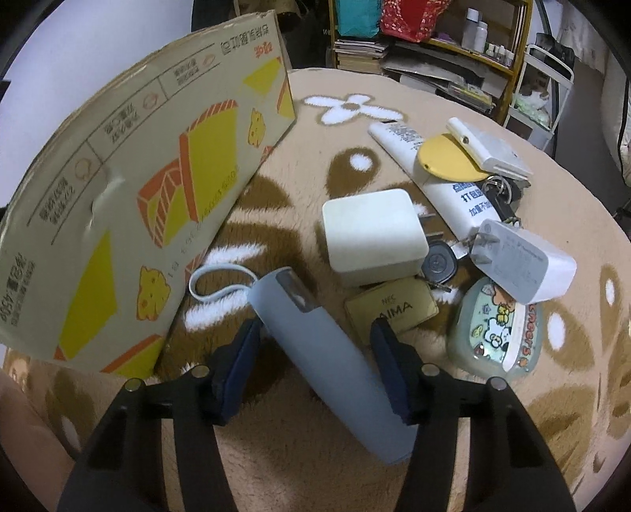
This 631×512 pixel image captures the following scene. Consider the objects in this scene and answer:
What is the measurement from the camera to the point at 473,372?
3.85 inches

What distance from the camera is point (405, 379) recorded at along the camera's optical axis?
0.071 m

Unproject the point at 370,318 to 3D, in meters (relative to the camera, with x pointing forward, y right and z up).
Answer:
(0.123, 0.029, -0.030)

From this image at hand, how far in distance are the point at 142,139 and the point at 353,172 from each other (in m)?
0.137

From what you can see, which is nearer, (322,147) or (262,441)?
(262,441)

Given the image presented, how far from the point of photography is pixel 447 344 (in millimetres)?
113

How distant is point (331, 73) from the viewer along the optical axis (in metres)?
0.291

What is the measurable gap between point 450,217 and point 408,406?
0.124 m

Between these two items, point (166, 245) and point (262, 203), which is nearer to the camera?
point (166, 245)

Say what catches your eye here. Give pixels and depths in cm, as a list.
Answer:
- pale blue power bank (323, 354): 9.6 cm
- cardboard box (130, 205): 8.0 cm

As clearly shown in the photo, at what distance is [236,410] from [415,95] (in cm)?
35.9

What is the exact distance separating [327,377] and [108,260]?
0.106m

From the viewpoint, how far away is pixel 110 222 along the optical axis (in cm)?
7.2

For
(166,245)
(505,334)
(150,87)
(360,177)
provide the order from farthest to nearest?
(360,177) > (166,245) > (505,334) > (150,87)

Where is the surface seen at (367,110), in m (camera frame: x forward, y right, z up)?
(0.212, 0.054, 0.157)

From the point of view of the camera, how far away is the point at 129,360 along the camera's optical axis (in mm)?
96

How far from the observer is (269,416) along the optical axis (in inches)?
4.08

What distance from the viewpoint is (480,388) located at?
6.3 centimetres
